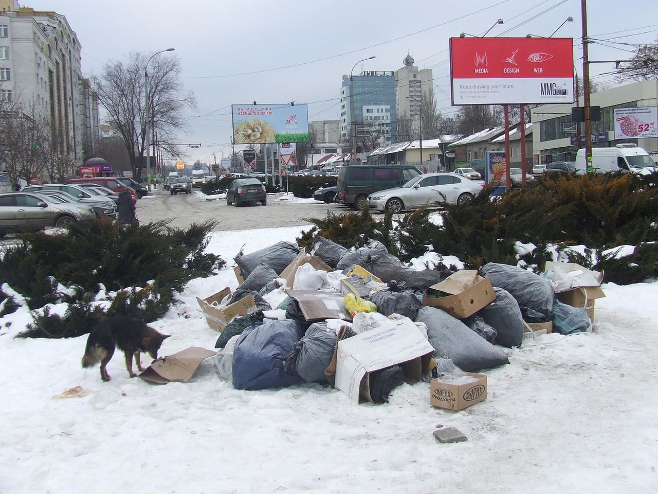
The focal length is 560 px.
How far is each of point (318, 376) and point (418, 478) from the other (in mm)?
1539

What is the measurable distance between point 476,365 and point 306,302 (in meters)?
1.55

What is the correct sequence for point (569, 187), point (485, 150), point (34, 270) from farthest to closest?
point (485, 150) > point (569, 187) > point (34, 270)

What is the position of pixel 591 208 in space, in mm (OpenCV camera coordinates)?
(4159, -606, 8922)

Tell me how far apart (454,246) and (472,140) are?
211 feet

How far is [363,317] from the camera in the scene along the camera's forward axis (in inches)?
187

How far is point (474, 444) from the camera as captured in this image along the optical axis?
11.3 feet

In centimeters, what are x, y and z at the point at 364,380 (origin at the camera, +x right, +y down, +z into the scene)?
(26, 98, 414)

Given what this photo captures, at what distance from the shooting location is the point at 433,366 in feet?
14.9

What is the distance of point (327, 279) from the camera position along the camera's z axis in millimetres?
6250

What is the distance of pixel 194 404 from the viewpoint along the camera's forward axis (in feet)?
13.8

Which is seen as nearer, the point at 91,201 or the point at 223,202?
the point at 91,201

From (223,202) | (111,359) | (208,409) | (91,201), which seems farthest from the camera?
(223,202)

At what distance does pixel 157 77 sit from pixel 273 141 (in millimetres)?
25030

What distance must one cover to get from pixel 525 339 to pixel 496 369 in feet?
2.59

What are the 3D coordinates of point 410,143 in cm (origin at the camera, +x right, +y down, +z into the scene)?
(1156, -1454, 7956)

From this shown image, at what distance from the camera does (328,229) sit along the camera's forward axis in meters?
9.18

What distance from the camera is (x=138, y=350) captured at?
4715 millimetres

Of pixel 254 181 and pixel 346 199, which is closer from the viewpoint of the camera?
pixel 346 199

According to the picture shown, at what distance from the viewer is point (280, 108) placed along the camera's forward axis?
47094 millimetres

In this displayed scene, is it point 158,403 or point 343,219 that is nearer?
point 158,403

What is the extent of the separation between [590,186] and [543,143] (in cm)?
5299

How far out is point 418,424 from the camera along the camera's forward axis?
3.79 metres
